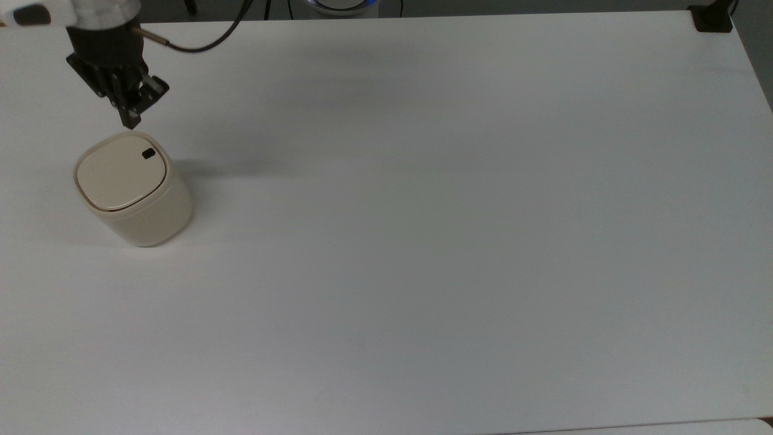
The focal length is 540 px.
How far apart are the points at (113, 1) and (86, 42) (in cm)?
6.5
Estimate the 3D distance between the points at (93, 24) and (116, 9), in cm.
2.7
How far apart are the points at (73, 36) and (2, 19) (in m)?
0.064
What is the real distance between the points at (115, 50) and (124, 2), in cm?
5.9
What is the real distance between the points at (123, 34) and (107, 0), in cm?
5.0
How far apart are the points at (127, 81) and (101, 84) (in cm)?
4.0
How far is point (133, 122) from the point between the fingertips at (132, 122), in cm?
1.5
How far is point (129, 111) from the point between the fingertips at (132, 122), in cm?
3.2
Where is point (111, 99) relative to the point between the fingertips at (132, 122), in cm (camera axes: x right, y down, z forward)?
-0.5, -2.1, -4.5
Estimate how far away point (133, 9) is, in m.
0.558
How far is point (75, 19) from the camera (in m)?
0.532
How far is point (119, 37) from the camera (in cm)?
57.0
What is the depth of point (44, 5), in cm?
51.4
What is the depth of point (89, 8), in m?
0.523
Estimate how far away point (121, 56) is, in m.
0.589
